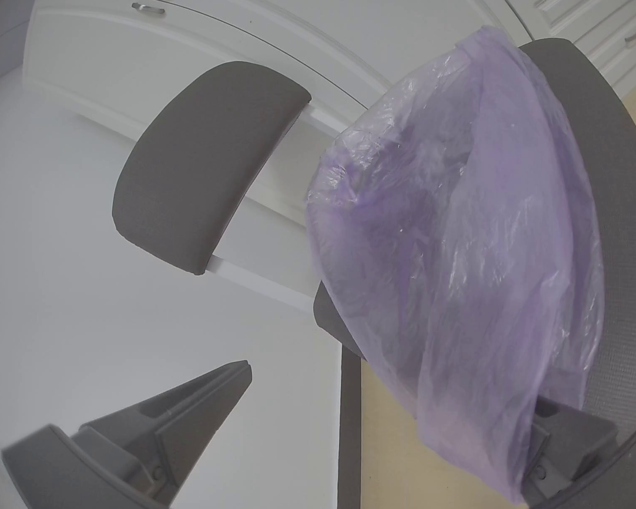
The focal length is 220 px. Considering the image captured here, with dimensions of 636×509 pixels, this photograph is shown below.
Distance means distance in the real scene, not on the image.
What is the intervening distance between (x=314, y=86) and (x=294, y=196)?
30.4 cm

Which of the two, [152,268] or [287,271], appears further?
[287,271]

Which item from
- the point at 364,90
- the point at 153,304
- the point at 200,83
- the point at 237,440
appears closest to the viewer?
the point at 200,83

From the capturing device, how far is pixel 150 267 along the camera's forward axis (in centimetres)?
56.9

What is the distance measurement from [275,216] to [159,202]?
468mm

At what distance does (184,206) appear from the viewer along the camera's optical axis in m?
0.283

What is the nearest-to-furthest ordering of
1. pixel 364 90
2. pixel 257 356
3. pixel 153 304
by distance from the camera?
pixel 364 90, pixel 153 304, pixel 257 356

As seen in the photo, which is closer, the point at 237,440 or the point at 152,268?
the point at 237,440

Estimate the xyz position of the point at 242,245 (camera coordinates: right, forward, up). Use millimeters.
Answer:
(-275, 778, 33)

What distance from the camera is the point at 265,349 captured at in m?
0.648

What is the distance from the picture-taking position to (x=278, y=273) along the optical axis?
0.823m

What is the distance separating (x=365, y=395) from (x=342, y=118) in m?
0.868

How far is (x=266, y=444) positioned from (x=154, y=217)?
2.032 ft

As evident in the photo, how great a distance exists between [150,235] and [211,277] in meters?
0.430

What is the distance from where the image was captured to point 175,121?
290 millimetres

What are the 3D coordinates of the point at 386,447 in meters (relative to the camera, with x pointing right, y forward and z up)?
(0.191, 0.505, -0.597)

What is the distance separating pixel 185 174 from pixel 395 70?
1.428 ft

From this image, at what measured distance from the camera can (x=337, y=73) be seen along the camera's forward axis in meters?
0.368

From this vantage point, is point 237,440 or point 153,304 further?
point 153,304

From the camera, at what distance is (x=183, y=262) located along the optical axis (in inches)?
11.16

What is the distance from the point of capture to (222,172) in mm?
306

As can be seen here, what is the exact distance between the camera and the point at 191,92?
30.1 cm

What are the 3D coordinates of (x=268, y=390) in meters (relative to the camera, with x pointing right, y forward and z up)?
(-0.157, 0.579, -0.401)
